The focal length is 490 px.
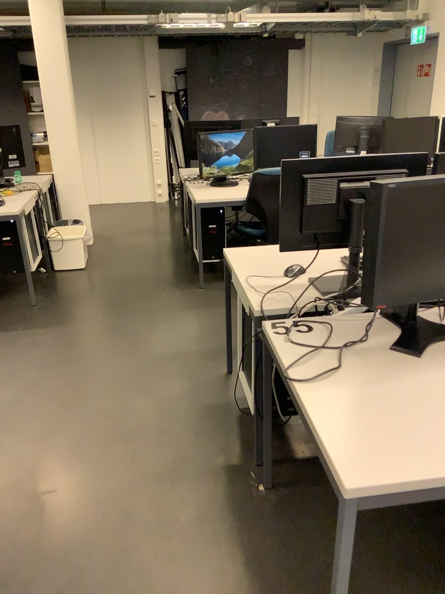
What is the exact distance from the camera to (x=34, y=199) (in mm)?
4180

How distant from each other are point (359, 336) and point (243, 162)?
9.74 ft

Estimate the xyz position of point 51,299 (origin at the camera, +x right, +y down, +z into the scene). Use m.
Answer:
(-1.33, 0.07, 3.85)

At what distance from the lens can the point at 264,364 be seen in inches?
72.8

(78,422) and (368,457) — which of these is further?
(78,422)

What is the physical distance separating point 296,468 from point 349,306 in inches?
30.8

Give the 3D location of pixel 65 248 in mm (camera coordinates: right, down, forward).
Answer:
(-1447, -389, 4547)

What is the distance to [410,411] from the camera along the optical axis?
48.4 inches

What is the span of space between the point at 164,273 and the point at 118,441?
2.21 m

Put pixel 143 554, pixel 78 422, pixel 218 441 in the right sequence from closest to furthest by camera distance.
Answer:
pixel 143 554 → pixel 218 441 → pixel 78 422

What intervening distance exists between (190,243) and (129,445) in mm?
2132

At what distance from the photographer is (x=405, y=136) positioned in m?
4.52

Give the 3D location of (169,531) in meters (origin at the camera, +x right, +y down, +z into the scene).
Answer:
(-0.19, 0.87, 1.78)

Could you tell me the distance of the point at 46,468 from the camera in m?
2.11

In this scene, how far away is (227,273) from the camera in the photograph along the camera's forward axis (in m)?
2.68

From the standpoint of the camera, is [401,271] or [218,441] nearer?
[401,271]

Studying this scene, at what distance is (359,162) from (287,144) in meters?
2.58

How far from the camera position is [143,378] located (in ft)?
9.07

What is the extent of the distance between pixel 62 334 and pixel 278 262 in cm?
170

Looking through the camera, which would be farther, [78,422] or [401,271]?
[78,422]

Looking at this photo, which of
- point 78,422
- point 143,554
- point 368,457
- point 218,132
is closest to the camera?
point 368,457

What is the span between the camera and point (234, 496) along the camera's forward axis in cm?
193

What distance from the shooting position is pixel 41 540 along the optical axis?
176 centimetres
